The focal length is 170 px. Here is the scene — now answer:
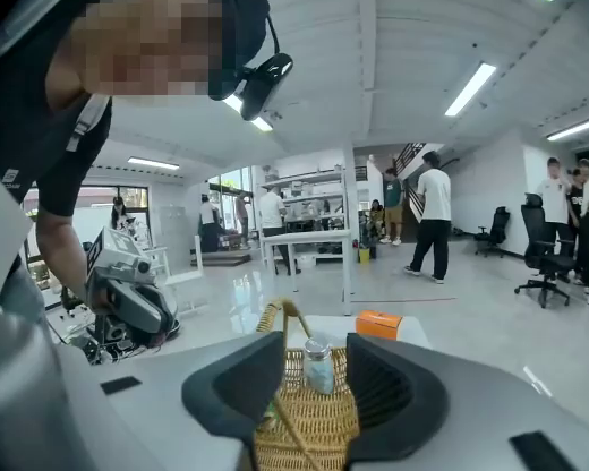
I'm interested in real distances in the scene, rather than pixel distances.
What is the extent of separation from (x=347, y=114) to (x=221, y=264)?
4380 mm

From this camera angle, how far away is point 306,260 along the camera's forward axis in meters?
3.374

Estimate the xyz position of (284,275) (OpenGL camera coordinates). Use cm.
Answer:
(-17.7, -70.3, -293.8)

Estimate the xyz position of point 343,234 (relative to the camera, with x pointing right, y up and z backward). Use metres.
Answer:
(0.400, 0.008, -1.348)

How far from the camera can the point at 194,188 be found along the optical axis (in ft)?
18.594

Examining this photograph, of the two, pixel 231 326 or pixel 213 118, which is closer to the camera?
pixel 231 326

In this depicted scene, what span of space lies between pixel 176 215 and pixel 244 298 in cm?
416.6

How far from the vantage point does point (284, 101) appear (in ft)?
7.847

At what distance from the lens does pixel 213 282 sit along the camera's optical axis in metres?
2.947

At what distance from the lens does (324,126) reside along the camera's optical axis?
3199 millimetres

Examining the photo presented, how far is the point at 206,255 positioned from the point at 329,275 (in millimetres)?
3615

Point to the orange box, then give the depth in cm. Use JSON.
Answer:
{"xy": [378, 324], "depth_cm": 48.8}

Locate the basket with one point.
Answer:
(297, 435)

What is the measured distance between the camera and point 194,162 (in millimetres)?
4205

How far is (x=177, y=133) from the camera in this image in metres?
2.730

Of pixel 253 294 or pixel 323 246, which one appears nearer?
pixel 253 294

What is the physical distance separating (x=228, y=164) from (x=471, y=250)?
652.6 cm

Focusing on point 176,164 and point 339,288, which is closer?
point 339,288

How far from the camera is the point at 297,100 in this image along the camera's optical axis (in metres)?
2.378
